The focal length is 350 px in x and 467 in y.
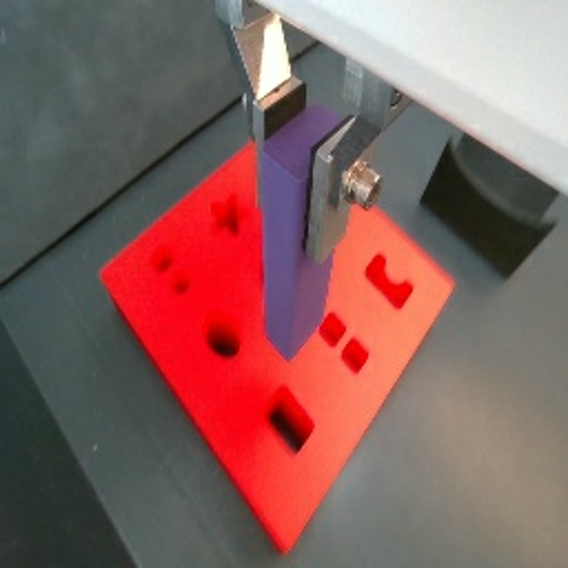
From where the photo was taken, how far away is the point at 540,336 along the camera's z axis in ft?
1.199

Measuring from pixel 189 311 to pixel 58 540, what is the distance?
0.145 m

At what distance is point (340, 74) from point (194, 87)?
0.733 feet

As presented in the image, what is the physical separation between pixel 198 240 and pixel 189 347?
0.080 meters

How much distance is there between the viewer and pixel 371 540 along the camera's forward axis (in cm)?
28.1

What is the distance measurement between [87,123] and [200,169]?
12.5cm

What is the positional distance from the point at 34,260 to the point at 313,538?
1.121ft

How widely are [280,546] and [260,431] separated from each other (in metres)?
0.059

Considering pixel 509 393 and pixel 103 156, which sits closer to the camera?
pixel 509 393

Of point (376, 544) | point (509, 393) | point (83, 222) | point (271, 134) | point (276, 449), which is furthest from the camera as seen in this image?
point (83, 222)

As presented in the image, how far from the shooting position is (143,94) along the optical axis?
39.9 centimetres

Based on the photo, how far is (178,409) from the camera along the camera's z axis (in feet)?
1.018

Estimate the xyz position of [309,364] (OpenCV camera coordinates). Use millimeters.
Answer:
(26, 48, 283)

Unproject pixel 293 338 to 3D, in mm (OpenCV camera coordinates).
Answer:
(9, 21, 191)

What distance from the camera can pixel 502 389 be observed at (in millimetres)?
339

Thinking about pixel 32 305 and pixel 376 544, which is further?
pixel 32 305

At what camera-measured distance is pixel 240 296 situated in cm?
30.3

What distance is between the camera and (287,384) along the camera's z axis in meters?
0.275

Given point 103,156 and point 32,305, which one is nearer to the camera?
point 32,305

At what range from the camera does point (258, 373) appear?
277 millimetres

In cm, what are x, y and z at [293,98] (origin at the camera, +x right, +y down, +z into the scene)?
(0.7, -5.5, 13.6)

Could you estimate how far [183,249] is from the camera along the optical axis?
0.318 metres

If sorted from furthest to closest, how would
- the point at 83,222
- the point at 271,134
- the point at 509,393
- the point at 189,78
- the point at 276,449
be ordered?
the point at 189,78 → the point at 83,222 → the point at 509,393 → the point at 276,449 → the point at 271,134
